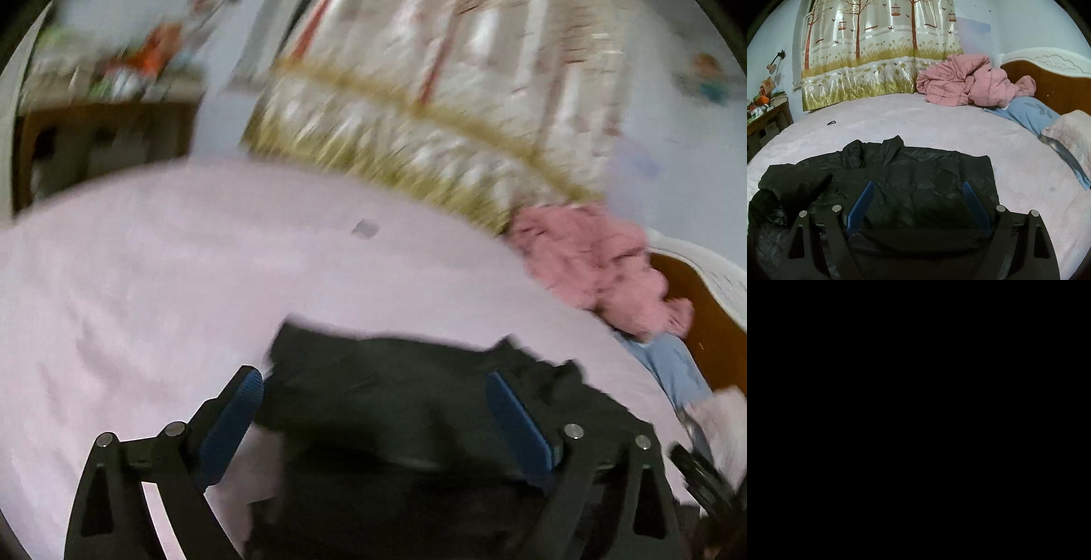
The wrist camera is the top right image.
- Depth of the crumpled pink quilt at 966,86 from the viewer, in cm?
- 73.1 centimeters
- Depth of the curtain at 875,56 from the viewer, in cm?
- 87.7 centimeters
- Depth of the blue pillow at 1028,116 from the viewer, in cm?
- 44.5 centimeters
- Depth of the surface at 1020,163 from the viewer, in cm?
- 28.2 centimeters
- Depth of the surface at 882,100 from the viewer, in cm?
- 88.2 centimeters
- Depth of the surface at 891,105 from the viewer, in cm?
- 77.2 centimeters
